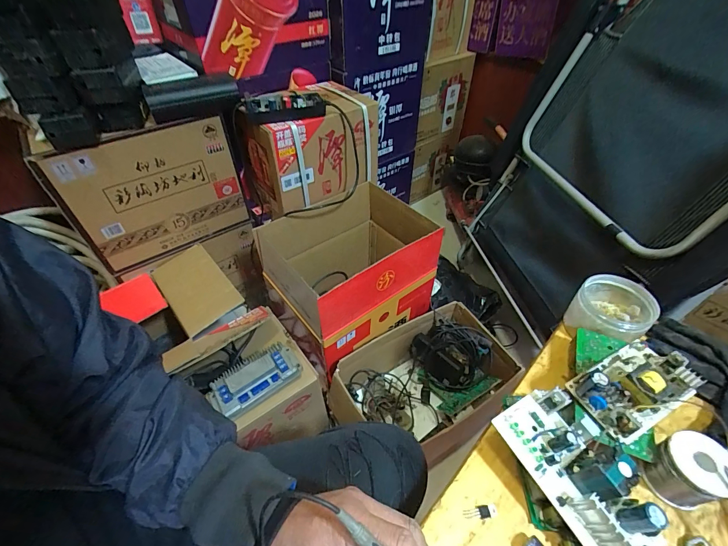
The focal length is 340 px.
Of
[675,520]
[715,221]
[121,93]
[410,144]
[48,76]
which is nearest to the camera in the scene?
[675,520]

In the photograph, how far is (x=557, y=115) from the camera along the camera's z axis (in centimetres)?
84.3

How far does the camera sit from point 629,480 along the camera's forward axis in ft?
0.914

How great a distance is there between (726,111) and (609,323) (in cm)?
49.5

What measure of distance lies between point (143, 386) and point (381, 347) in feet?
1.955

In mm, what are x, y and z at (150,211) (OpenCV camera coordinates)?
(-508, -145, 819)

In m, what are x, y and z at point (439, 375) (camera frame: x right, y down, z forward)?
(0.201, 0.272, 0.916)

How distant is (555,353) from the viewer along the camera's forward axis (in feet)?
1.441

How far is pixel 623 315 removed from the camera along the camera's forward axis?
439 mm

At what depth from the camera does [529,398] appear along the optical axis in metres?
0.352

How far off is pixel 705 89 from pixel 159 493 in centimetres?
99.0

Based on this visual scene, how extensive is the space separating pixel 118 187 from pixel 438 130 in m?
1.142

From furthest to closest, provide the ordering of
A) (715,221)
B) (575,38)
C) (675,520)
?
(575,38)
(715,221)
(675,520)

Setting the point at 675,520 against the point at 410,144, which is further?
the point at 410,144

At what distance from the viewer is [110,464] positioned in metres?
0.287

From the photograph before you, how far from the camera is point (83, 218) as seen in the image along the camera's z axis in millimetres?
725

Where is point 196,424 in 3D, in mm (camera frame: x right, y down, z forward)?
(-145, 132, 300)

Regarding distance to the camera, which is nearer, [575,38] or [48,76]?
[48,76]

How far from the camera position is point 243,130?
818 millimetres

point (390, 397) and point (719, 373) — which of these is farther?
point (390, 397)

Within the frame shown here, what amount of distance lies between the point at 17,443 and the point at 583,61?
3.590ft

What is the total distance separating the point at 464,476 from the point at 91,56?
86.4 centimetres

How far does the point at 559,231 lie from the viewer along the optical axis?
81.9 cm
